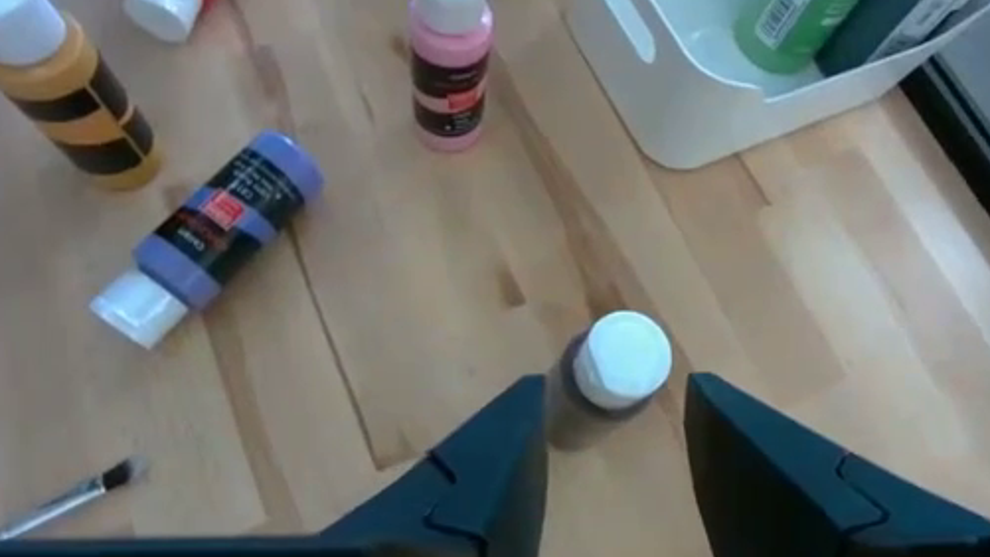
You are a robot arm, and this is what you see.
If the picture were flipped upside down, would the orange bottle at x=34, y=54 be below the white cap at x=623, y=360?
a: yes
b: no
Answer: a
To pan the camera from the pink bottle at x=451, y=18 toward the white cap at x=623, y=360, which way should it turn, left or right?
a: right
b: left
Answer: a
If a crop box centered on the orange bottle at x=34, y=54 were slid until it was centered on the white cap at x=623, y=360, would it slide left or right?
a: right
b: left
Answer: a
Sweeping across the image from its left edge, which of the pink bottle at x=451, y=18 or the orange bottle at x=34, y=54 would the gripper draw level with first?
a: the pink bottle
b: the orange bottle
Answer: b
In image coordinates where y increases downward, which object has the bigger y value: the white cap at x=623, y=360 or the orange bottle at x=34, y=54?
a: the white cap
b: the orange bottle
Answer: a
